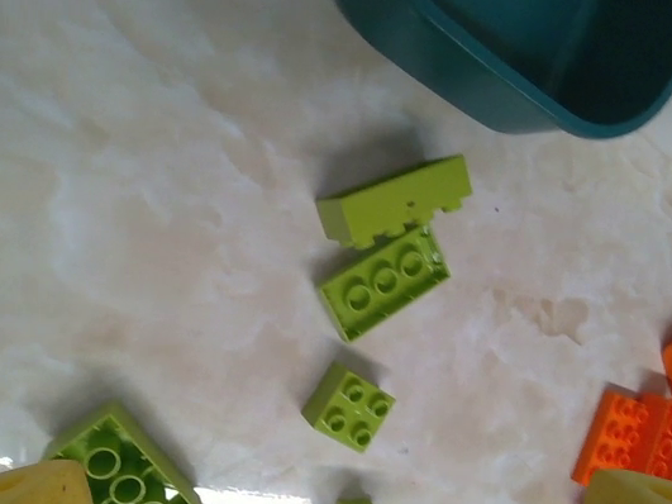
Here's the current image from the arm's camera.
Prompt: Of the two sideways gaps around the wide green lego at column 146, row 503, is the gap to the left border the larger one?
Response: No

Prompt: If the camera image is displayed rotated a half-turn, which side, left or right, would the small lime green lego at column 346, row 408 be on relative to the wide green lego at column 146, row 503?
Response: Left

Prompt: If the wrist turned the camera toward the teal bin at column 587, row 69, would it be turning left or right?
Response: Right

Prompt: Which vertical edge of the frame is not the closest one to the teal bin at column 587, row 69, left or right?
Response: Left

